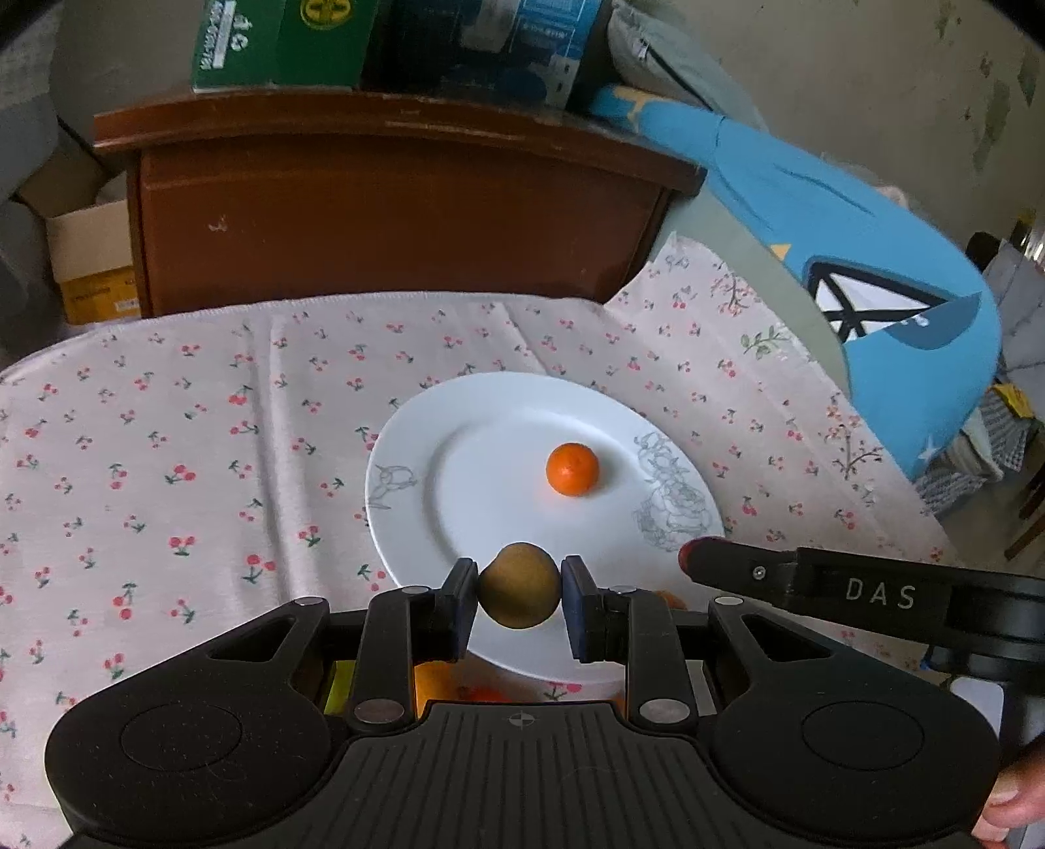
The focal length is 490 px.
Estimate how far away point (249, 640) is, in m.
0.076
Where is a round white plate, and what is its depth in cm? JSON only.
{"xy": [455, 473], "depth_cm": 26.1}
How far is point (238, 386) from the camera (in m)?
0.263
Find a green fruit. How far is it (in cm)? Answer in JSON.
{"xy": [520, 588], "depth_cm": 13.7}
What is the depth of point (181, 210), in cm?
24.3
